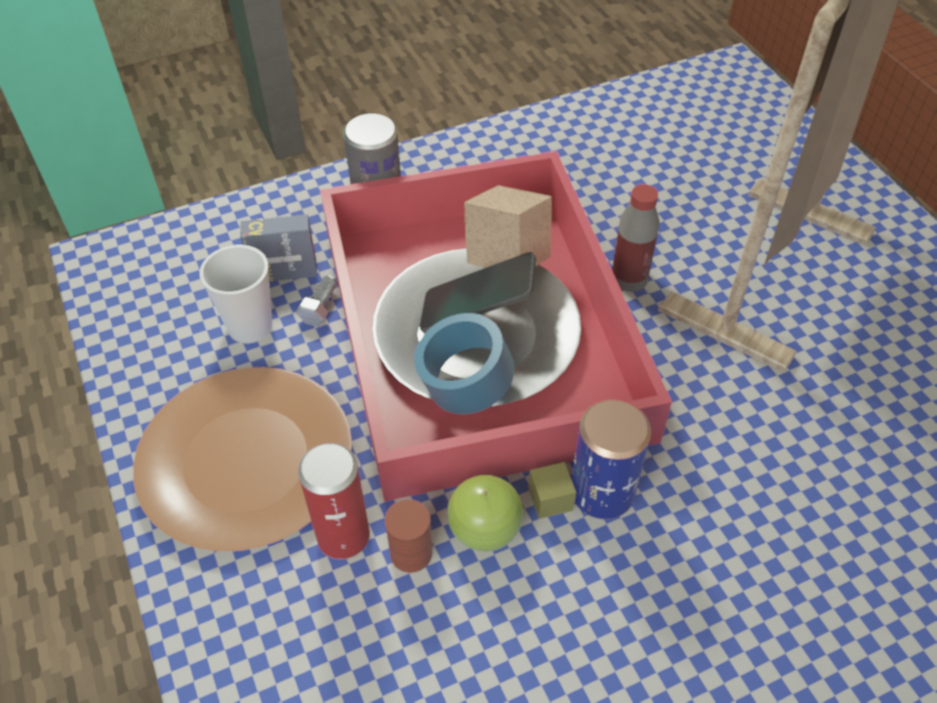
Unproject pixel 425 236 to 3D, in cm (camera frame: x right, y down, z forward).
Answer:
(-5.5, -14.6, 121.0)

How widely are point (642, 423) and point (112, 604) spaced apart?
1.180 metres

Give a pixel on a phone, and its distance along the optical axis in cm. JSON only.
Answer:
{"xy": [480, 290], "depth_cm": 107.6}

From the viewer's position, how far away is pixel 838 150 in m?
1.065

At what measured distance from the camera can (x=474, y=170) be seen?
1.180 meters

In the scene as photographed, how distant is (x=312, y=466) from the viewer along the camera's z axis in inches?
33.30

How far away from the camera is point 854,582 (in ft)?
3.009

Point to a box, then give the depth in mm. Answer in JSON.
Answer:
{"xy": [508, 226], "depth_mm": 1073}

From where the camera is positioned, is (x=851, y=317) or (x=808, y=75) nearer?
(x=808, y=75)

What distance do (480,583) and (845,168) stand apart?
781 millimetres

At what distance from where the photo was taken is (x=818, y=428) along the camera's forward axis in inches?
40.49

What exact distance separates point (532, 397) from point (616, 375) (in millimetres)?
100

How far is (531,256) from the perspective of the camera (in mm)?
1066

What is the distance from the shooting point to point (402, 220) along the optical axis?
121.6 cm

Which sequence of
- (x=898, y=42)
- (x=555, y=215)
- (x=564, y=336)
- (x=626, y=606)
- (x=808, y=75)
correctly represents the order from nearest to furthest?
(x=808, y=75) → (x=626, y=606) → (x=564, y=336) → (x=555, y=215) → (x=898, y=42)

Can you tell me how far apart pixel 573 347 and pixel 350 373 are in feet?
0.829

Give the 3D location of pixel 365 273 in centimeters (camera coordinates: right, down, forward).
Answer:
(-12.6, -9.5, 117.1)

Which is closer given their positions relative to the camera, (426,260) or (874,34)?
(874,34)

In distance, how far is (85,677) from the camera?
1.599m
